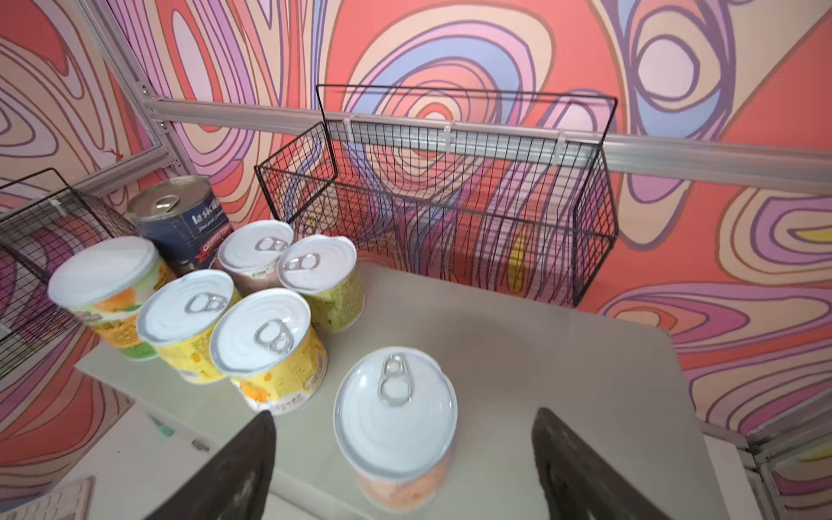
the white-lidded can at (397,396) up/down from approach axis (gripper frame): Down by 0.068 m.
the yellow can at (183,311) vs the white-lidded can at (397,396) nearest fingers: The white-lidded can.
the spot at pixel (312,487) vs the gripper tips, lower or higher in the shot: Lower.
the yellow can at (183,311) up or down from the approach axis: Down.
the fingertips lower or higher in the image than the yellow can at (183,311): Lower.
